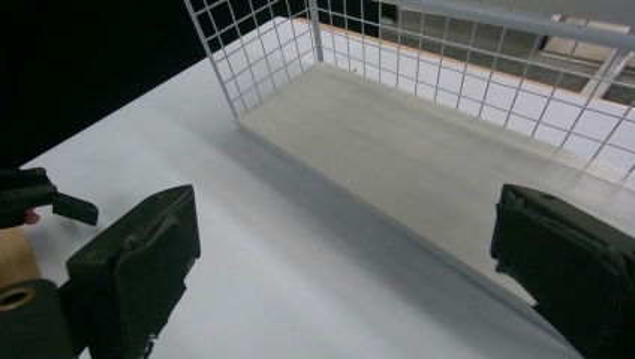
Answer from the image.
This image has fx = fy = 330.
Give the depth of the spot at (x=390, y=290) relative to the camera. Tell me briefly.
The spot at (x=390, y=290) sits about 250 mm away.
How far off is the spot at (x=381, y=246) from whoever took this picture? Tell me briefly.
Its depth is about 275 mm.
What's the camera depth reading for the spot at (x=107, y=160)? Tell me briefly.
It's roughly 408 mm from the lens.
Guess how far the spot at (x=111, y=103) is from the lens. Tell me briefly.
Approximately 757 mm.
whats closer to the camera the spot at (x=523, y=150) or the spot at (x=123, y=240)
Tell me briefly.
That's the spot at (x=123, y=240).
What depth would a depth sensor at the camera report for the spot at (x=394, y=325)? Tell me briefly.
Close to 234 mm.
